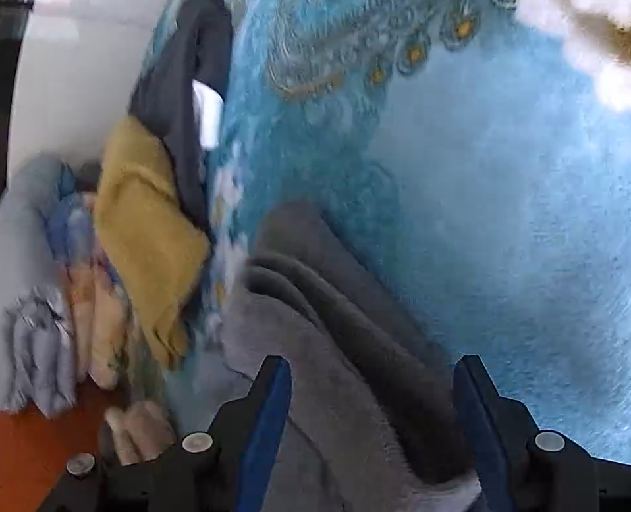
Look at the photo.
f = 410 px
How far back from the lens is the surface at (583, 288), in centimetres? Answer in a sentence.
The surface at (583, 288) sits 9.3 cm from the camera.
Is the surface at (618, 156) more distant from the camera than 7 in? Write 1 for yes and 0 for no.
0
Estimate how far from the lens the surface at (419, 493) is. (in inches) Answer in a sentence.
The surface at (419, 493) sits 4.2 in from the camera.
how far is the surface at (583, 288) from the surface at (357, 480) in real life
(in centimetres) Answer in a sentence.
The 3D distance between the surface at (357, 480) and the surface at (583, 288) comes to 9.7 cm.
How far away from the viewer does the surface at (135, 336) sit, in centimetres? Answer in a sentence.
The camera sees the surface at (135, 336) at a depth of 87.6 cm.
